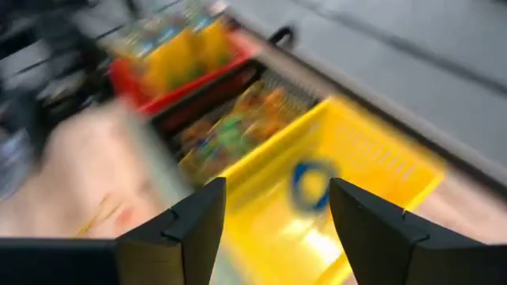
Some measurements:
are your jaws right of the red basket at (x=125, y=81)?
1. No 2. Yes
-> 2
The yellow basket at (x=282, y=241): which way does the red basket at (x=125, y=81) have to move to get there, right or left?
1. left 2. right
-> 2
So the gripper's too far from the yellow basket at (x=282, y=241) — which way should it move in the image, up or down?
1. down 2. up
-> 1
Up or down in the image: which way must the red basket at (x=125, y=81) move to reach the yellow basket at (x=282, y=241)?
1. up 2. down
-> 2
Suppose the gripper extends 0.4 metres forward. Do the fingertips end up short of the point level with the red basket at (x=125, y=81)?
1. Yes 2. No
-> 2
